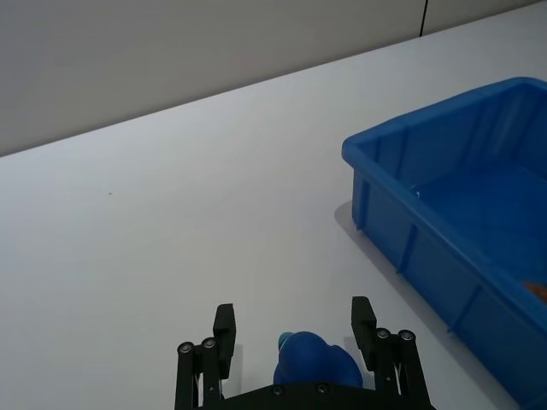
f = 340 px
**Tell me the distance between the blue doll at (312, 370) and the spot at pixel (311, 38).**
About 43.0 cm

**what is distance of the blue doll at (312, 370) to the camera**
About 14.4 cm

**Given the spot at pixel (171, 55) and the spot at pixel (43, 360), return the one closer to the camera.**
The spot at pixel (43, 360)

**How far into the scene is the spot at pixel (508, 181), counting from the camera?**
About 27.2 cm

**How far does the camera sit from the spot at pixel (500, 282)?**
About 14.2 cm

